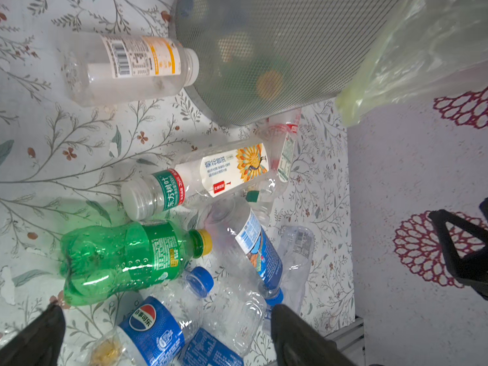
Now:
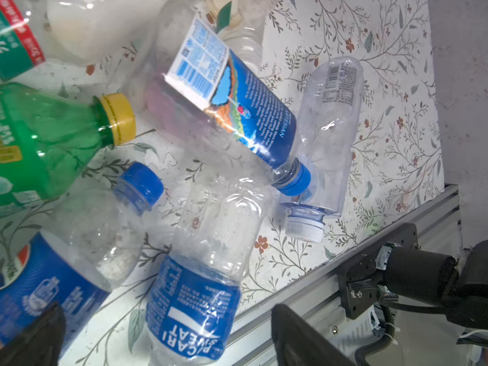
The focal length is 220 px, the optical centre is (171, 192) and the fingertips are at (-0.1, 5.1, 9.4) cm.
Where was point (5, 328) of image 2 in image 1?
[148, 353]
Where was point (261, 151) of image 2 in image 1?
[266, 280]
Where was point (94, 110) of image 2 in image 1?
[193, 236]
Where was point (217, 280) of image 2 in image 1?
[236, 352]
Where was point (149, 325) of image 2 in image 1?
out of view
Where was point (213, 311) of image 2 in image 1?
out of view
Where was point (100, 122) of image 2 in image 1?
[197, 244]
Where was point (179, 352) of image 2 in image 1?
out of view
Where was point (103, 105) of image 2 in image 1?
[200, 236]
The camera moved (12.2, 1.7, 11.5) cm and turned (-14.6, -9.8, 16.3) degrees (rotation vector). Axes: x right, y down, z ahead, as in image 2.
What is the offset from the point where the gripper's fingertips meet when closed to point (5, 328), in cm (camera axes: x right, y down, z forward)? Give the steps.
In image 1: (148, 353)
Lens distortion: small
With the camera's turn undone = (148, 353) rotated by (14.6, 9.8, -16.3) degrees = (219, 276)
Disparity in x = 219 - 5 = 214 px
Pixels from centre = 219 - 171 = 48 px
Depth = (focal length * move right - pixels from centre * move ahead) / disparity = (220 * 12.2 - 48 * 11.5) / 214 = (2684 - 552) / 214 = 2132 / 214 = 10.0 cm
Right of the camera: about -7.5 cm
Down from the camera: about 5.8 cm
From the fingertips = (right, down, depth) - fingertips = (-7.5, 5.8, 10.0) - (-0.1, 5.1, 9.4) = (-7.4, 0.7, 0.6) cm
Would the fingertips close on that exact spot? no
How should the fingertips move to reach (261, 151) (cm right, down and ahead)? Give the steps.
In image 1: (266, 280)
Lens distortion: small
With the camera's turn undone = (266, 280) rotated by (14.6, 9.8, -16.3) degrees = (322, 190)
Disparity in x = 322 - 261 = 61 px
Pixels from centre = 322 - 171 = 151 px
Depth = (focal length * move right - pixels from centre * move ahead) / disparity = (220 * 12.2 - 151 * 11.5) / 61 = (2684 - 1736.5) / 61 = 947.5 / 61 = 15.5 cm
Right of the camera: about 6.4 cm
Down from the camera: about -2.7 cm
From the fingertips = (right, down, depth) - fingertips = (6.4, -2.7, 15.5) - (-0.1, 5.1, 9.4) = (6.5, -7.8, 6.1) cm
Would the fingertips close on that exact spot? no
